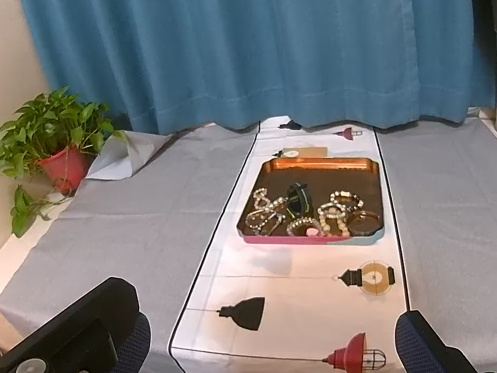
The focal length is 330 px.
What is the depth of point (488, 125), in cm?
74.0
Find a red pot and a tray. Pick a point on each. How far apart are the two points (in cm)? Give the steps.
Red pot: pixel (68, 166), depth: about 76.9 cm
Tray: pixel (356, 174), depth: about 66.5 cm
Gap across the image: about 74.1 cm
Depth gap = 76.9 - 66.5 = 10.4 cm
Distance = sqrt(gap across the image^2 + depth gap^2) = sqrt(74.1^2 + 10.4^2) = 74.8 cm
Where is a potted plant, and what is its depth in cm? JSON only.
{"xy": [53, 135], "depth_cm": 72.6}
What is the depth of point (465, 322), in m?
0.360
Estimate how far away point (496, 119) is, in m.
0.722
